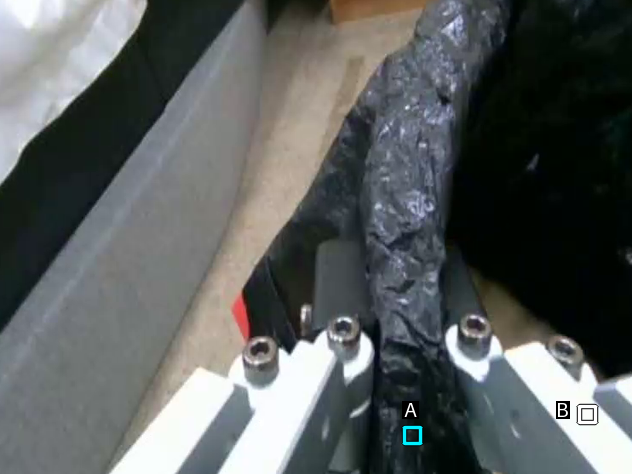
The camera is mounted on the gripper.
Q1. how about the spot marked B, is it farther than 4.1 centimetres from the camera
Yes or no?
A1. Yes.

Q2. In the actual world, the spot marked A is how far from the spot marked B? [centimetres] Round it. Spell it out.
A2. Four centimetres.

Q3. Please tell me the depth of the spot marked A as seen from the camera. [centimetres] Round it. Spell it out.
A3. Nine centimetres.

